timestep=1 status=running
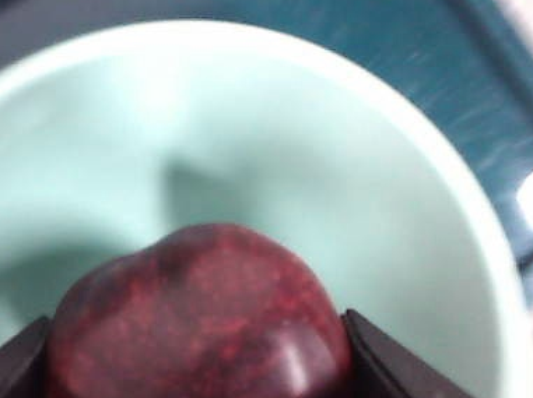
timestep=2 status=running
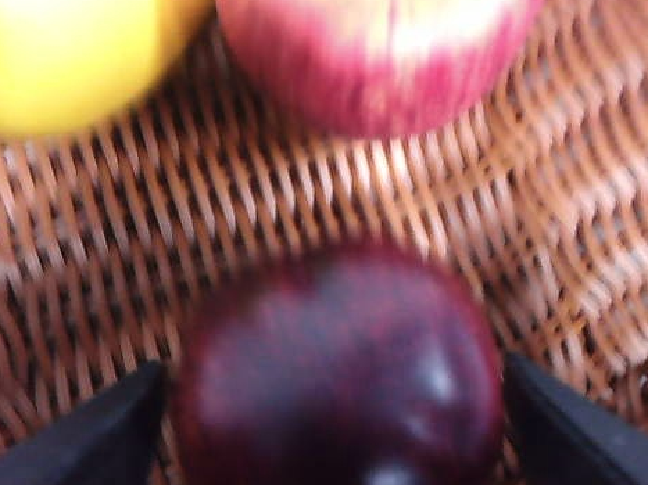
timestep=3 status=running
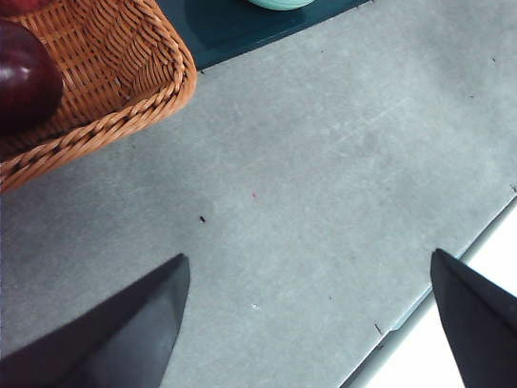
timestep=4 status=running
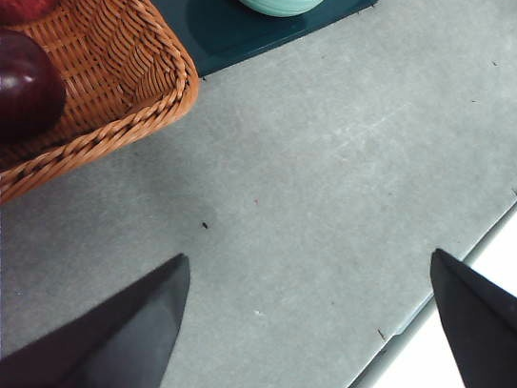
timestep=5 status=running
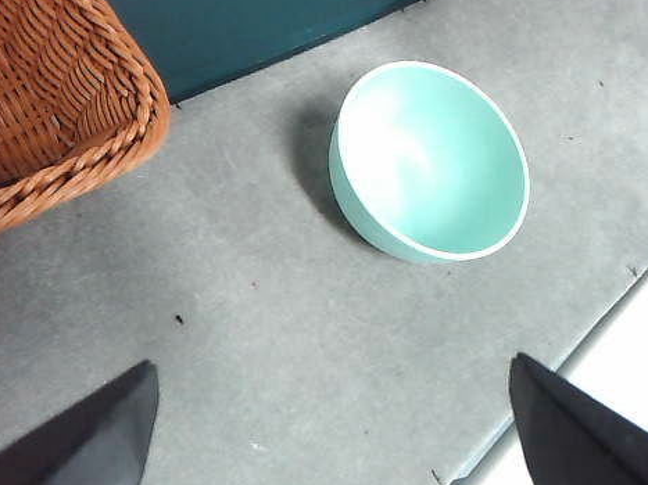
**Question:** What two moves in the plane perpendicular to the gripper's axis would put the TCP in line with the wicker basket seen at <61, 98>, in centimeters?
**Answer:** 13.6 cm left / 2.0 cm up

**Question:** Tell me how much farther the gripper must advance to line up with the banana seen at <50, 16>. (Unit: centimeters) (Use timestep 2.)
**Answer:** about 0.9 cm

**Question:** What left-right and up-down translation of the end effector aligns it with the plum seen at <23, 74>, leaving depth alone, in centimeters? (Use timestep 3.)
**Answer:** 15.8 cm left / 3.2 cm up

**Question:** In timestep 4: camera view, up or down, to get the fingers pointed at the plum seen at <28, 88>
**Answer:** up

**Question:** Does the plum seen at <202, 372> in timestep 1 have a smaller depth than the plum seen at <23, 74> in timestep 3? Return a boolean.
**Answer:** true

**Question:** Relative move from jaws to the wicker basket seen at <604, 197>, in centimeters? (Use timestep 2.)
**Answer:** 6.2 cm right / 2.5 cm up / 3.6 cm forward

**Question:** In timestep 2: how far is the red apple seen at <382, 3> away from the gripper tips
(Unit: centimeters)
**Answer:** about 7.0 cm

